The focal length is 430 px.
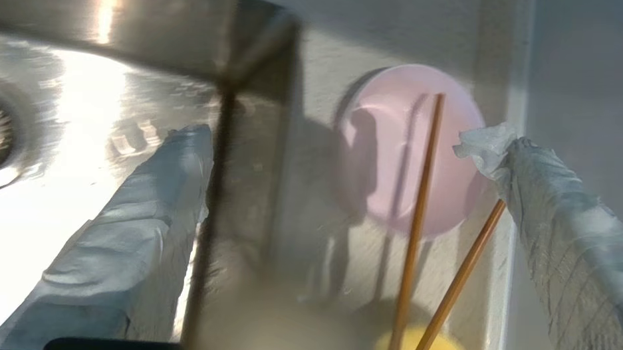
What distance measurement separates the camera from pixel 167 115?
0.493 metres

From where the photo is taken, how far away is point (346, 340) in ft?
1.041

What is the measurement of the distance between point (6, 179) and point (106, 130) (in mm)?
107

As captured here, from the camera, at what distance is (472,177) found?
0.321 m

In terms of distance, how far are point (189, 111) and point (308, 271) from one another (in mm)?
277

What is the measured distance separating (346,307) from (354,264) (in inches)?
1.25

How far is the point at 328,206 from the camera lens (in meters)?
0.319

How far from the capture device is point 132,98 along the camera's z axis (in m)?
0.479

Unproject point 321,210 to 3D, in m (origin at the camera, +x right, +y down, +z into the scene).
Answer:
(0.007, 0.026, 0.317)

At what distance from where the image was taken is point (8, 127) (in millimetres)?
437

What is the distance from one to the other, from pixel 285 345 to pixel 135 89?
331 millimetres

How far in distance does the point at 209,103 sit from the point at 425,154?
0.940 ft

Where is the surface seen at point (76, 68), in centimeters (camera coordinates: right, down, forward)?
(-25.2, -11.4, 46.0)

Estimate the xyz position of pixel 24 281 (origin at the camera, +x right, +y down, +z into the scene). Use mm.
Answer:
(-291, 109, 435)

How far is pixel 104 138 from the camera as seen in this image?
469 millimetres

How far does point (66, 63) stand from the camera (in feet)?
1.496

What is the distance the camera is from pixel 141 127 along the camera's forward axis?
482mm
